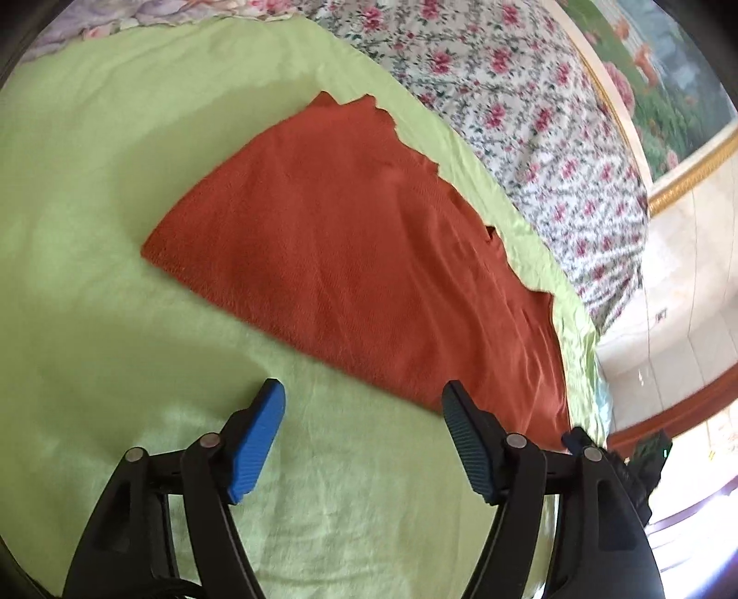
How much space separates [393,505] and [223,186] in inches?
8.48

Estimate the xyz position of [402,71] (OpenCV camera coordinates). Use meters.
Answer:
(0.068, -0.427, 0.370)

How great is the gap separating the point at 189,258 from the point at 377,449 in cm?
14.7

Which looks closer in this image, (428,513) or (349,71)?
(428,513)

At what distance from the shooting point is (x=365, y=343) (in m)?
0.165

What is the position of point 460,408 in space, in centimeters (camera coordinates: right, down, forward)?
(3.6, 3.6, 9.7)

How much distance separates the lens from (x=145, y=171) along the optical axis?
0.118 meters

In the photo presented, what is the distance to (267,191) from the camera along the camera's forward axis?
0.156 metres

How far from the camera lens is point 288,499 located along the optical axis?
108mm

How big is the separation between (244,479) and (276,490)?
0.171ft

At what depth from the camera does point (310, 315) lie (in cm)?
15.0

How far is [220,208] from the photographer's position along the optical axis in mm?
137

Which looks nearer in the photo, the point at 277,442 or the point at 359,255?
the point at 277,442

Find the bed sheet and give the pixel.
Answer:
[92, 184]

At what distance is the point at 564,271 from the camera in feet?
2.165

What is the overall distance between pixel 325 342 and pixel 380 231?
0.095 meters

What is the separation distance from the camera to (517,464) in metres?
0.064

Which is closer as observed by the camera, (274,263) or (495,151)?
(274,263)
